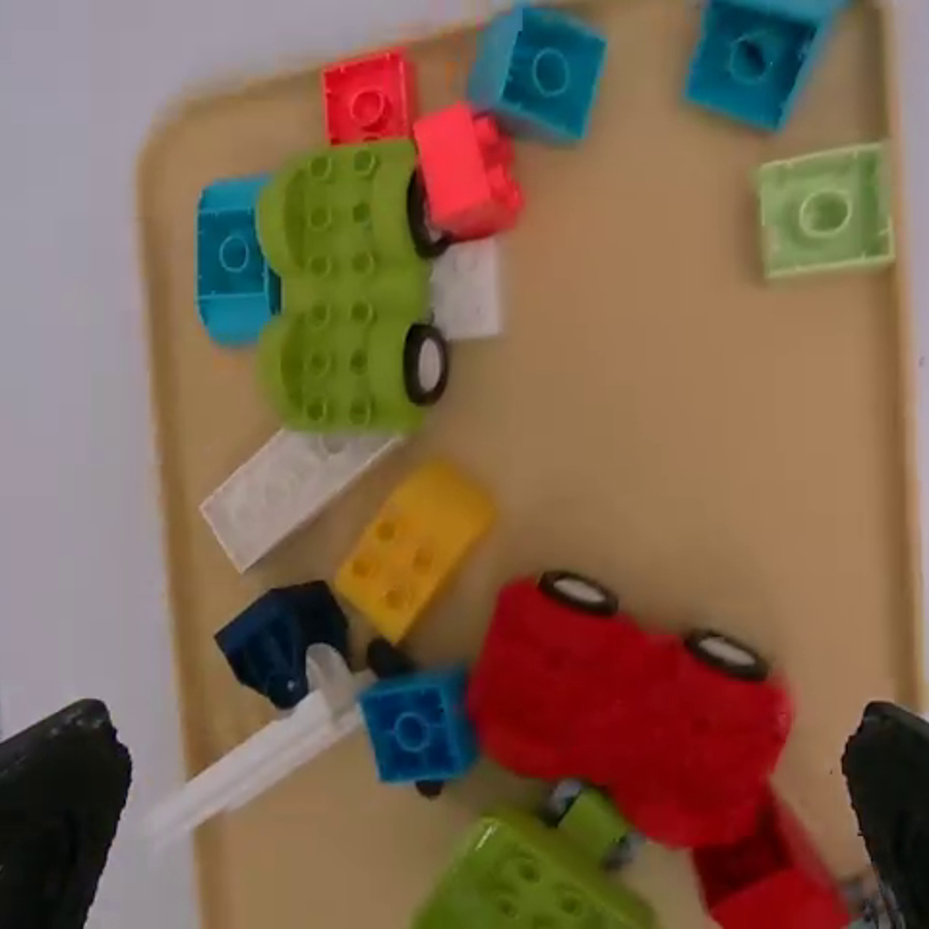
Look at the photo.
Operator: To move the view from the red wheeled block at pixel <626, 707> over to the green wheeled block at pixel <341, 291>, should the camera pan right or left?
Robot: Left
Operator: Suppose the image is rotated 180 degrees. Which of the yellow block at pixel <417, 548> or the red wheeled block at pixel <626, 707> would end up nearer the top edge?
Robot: The red wheeled block
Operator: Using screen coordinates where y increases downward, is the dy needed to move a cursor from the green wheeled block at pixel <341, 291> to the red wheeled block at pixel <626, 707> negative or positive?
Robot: Positive
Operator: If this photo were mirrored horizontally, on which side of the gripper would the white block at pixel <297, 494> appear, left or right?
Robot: Right
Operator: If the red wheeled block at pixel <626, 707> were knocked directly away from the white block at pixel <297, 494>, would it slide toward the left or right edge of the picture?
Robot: Right
